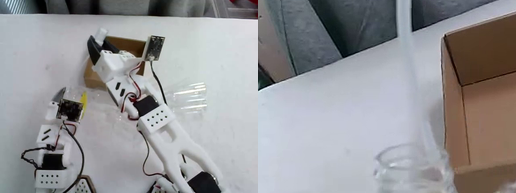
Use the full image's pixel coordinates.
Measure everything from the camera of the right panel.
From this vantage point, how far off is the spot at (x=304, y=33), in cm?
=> 50.2 centimeters
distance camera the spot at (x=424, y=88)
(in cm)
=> 38.0 centimeters
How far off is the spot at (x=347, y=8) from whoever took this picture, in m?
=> 0.502 meters
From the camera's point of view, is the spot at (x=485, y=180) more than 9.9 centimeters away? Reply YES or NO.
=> YES
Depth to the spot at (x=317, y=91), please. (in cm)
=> 45.6 centimeters
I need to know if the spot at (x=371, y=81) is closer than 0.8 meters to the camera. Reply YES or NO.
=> YES
